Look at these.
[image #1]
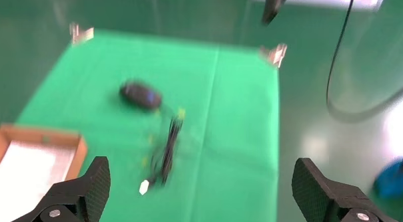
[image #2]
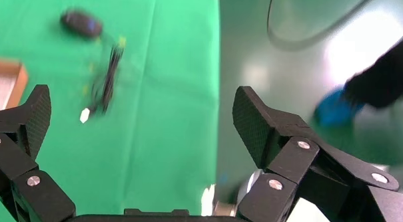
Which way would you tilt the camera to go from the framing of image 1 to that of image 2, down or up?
down
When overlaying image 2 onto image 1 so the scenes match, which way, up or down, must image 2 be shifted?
down
